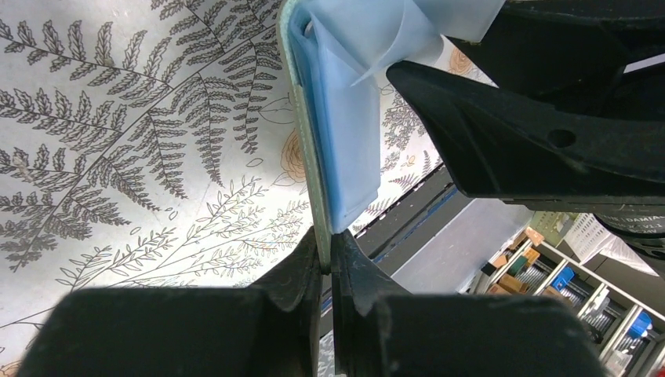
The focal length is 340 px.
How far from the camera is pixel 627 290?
3.64 m

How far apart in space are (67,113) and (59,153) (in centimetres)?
1.5

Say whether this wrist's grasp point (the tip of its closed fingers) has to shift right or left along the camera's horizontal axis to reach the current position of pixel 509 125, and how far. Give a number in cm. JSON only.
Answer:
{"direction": "right", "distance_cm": 7.0}

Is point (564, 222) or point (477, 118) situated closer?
point (477, 118)

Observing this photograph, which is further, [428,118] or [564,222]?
[564,222]

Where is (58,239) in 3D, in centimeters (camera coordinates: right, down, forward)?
(-10.7, 1.8, 12.9)

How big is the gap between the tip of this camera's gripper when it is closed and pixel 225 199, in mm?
61

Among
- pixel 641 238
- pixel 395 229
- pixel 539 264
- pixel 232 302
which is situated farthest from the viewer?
pixel 539 264

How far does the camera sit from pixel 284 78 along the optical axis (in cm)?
15.7

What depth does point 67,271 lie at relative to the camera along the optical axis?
139 mm

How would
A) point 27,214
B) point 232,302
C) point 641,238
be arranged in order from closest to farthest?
1. point 232,302
2. point 27,214
3. point 641,238

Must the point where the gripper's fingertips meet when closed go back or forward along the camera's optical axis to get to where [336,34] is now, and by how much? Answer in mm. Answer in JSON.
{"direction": "back", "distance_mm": 45}

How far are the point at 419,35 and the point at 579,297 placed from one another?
454.1 centimetres

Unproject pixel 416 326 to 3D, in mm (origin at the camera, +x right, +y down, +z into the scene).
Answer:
(8, 12, 31)

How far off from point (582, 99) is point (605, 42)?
0.03m

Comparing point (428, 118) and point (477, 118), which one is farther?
point (428, 118)

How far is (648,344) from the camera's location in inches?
130.35

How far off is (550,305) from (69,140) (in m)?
0.14

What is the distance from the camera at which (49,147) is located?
0.11m

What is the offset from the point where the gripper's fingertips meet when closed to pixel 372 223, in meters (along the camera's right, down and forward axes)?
(0.036, 0.009, 0.148)

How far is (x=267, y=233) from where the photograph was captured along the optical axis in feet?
0.69

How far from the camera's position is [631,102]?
0.451 feet

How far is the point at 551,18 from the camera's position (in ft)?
0.47

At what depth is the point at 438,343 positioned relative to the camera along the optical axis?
1.18 inches

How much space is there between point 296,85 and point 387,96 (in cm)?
13.0

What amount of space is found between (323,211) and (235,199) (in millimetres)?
90

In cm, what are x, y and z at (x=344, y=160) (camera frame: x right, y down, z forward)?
(0.3, -1.0, 10.9)
